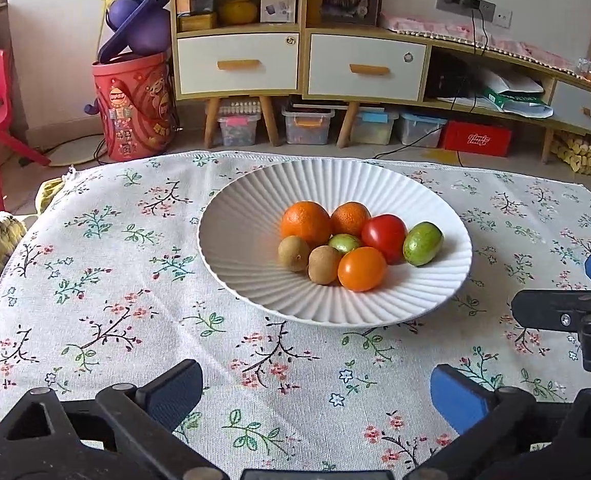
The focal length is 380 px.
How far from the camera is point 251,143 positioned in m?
1.252

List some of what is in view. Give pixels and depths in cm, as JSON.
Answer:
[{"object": "red tomato", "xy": [384, 235], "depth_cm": 28.1}, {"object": "red bin", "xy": [135, 106], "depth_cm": 108.4}, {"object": "white ribbed plate", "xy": [246, 214], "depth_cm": 31.8}, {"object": "floral tablecloth", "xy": [123, 337], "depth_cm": 24.0}, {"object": "orange tomato", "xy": [362, 268], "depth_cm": 25.5}]

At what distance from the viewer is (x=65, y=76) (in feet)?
3.976

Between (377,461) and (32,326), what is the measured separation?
261 millimetres

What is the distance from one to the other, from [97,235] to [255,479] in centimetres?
32.5

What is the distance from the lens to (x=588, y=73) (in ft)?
3.621

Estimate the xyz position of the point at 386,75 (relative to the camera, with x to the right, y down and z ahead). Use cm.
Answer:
(27.1, -51.4, 108.5)

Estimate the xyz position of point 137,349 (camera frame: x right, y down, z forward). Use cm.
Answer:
(-10.7, 7.1, 23.5)

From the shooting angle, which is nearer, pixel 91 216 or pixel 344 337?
pixel 344 337

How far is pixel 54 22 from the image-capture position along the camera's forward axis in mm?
1071

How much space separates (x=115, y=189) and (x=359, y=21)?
3.788 ft

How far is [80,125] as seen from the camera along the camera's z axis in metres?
1.323

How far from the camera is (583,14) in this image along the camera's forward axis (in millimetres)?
1100

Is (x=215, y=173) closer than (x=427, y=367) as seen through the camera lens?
No

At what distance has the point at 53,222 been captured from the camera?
32.6 centimetres

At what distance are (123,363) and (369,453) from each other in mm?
164

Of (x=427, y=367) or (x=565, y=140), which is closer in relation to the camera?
(x=427, y=367)

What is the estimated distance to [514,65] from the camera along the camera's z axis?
116.4cm
